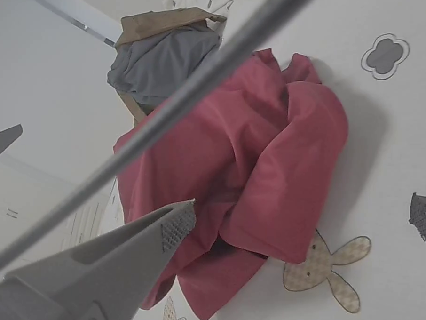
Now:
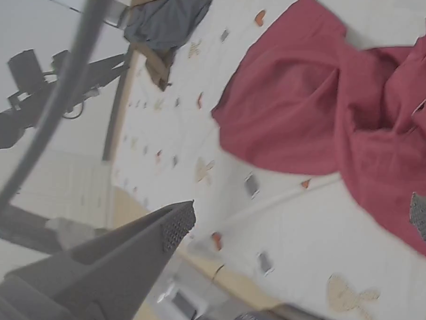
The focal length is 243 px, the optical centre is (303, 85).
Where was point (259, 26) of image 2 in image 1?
hidden
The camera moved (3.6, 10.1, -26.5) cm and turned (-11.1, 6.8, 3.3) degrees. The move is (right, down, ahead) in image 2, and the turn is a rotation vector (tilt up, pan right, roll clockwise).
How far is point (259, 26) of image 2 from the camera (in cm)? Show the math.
Same point in image 1: hidden, so can't triangulate
Depth ≈ 55.7 cm
